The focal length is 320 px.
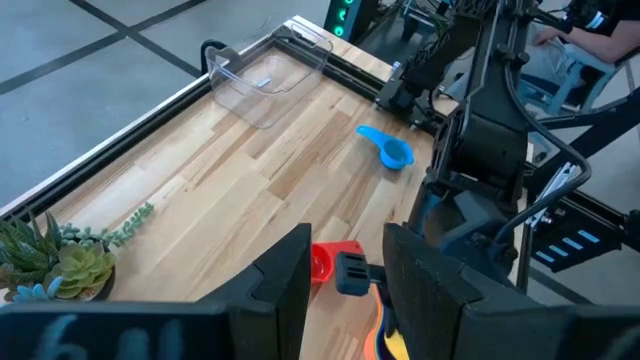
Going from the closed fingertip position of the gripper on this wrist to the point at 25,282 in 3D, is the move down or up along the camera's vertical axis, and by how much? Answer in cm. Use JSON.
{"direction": "down", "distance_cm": 8.9}

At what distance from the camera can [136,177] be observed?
53.9 centimetres

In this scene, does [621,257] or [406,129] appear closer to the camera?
[406,129]

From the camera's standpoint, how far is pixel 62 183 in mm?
491

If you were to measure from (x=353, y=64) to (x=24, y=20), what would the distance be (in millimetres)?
2110

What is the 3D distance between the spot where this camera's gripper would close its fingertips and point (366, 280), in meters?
0.25

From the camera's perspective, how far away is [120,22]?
2017 mm

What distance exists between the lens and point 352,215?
1.980 feet

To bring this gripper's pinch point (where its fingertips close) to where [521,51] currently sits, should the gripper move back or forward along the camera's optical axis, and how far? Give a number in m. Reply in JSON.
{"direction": "forward", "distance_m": 0.223}

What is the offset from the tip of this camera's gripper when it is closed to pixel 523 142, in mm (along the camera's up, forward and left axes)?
(55, 178, -170)

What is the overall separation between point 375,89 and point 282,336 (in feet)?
2.68

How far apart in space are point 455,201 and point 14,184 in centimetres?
171.5

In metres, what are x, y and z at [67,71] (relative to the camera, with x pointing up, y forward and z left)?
(0.588, 1.694, 1.348)

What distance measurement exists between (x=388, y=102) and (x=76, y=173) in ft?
2.11

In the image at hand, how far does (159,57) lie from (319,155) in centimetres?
173.1

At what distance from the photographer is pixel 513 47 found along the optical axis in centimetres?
33.3

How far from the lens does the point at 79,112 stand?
156.8cm

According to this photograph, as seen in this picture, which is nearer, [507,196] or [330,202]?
[507,196]

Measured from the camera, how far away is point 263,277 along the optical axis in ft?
0.22

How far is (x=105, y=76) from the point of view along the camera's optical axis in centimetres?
173.9

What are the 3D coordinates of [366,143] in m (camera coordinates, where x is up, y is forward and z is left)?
(0.087, 0.722, -0.098)

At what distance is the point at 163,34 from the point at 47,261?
82.96 inches

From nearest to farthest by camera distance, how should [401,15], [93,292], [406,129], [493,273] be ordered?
[493,273], [93,292], [406,129], [401,15]

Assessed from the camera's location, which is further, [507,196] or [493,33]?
[493,33]

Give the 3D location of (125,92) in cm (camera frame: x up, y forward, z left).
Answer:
(48.0, 171.0, 104.8)

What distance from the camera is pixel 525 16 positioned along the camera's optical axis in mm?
348

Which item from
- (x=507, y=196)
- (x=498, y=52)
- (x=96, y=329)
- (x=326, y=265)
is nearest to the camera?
(x=96, y=329)
